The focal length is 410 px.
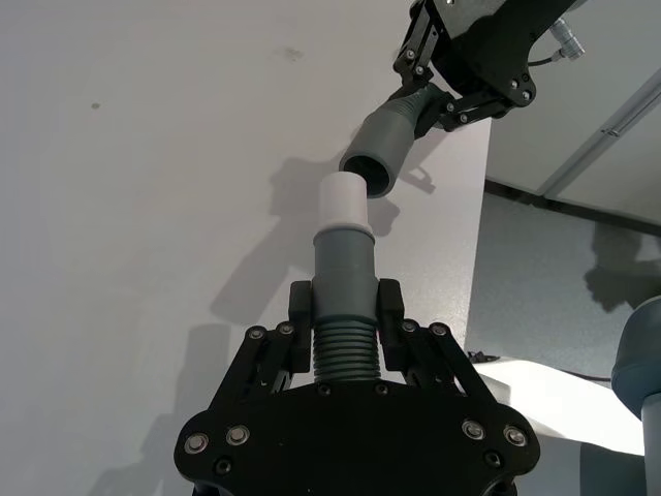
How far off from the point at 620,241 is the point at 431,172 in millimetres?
1586

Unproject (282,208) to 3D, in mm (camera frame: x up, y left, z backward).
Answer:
(32, 36, -315)

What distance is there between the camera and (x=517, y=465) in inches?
3.97

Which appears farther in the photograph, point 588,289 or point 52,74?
point 588,289

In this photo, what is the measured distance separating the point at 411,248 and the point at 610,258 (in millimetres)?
1523

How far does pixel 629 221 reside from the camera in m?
1.619

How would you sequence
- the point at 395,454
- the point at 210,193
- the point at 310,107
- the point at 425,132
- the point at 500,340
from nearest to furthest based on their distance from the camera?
the point at 395,454 → the point at 425,132 → the point at 210,193 → the point at 310,107 → the point at 500,340

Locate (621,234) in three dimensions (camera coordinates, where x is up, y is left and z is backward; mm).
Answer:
(60, -1146, -1581)

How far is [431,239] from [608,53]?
980 mm

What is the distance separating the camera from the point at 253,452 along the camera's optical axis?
102 mm

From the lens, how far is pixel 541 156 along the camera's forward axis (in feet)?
4.198

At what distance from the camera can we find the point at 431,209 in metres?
0.336

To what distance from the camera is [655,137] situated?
1137 millimetres

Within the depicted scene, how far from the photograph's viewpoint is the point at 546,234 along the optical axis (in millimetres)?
1459

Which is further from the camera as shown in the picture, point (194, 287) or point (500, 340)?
point (500, 340)

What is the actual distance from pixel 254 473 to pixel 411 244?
24.4cm

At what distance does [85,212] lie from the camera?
26.2 centimetres

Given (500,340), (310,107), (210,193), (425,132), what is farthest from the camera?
(500,340)

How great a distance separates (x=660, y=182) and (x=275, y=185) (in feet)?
4.791

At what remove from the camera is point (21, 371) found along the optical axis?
0.676 ft

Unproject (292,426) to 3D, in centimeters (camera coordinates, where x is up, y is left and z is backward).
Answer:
(-4.7, 1.0, -10.8)

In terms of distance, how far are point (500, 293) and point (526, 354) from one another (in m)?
0.194

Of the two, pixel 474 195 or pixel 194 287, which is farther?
pixel 474 195
